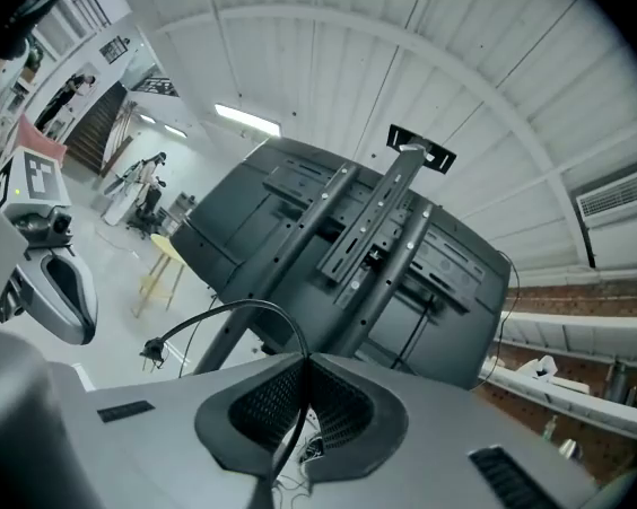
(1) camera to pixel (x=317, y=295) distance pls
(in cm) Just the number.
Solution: 40.8
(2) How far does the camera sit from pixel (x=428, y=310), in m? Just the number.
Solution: 0.406
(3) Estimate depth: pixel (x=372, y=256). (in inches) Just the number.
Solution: 15.6
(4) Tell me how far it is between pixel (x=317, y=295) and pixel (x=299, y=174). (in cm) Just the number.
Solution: 35.2
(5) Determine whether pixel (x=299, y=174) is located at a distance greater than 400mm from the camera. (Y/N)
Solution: Y
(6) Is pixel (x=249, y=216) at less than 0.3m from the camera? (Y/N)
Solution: N
